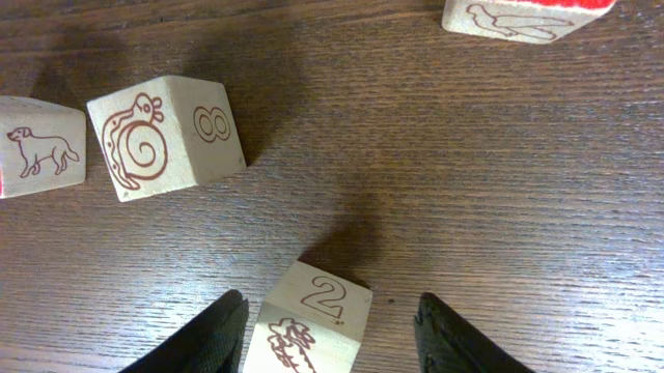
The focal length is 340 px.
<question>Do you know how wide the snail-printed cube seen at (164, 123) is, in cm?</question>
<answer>4cm</answer>
